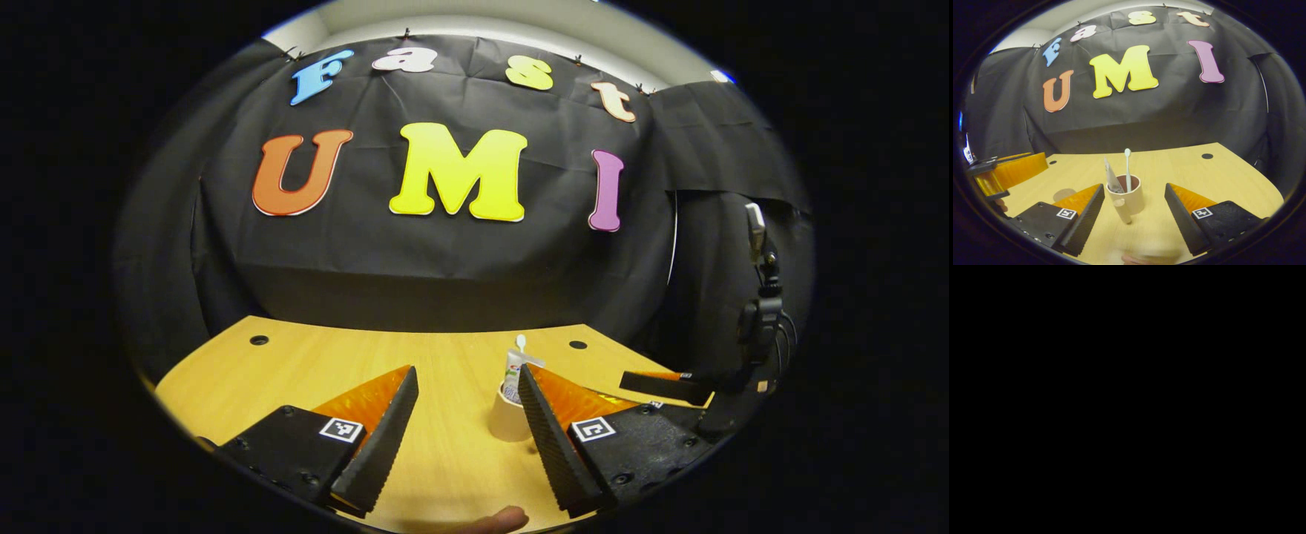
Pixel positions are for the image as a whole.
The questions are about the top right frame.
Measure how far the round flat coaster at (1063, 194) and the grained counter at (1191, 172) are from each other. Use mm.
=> 447 mm
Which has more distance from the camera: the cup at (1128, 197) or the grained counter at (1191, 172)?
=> The grained counter
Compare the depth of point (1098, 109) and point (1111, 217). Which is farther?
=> Point (1098, 109)
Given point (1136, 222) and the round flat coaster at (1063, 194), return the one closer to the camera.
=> Point (1136, 222)
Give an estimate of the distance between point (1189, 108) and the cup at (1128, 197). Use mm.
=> 491 mm
